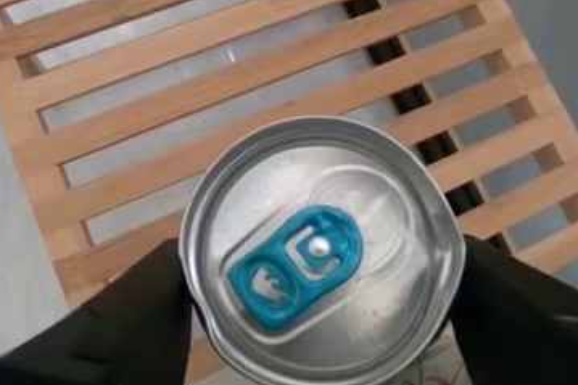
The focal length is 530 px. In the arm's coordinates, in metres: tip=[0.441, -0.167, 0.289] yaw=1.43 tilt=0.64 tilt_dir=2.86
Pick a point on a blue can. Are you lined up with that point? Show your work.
Blue can: at (319, 256)
Going straight down, the gripper lands at: (319, 273)
Gap right in the picture ≈ -0.003 m
Gap up in the picture ≈ 0.001 m
Picture right, in the arm's axes = (cos(yaw), sin(yaw)) = (cos(1.43), sin(1.43)) = (0.140, 0.990)
Picture up, in the arm's axes = (-sin(yaw), cos(yaw)) = (-0.990, 0.140)
Move = gap right · picture right + gap up · picture up = -0.003 · (0.140, 0.990) + 0.001 · (-0.990, 0.140) = (-0.001, -0.003) m
Goal = tip + move = (0.441, -0.167) + (-0.001, -0.003) = (0.440, -0.170) m
Distance to move = √((-0.001)² + (-0.003)²) = 0.003 m
Lined up (within 0.02 m)? 0.003 < 0.02, so yes
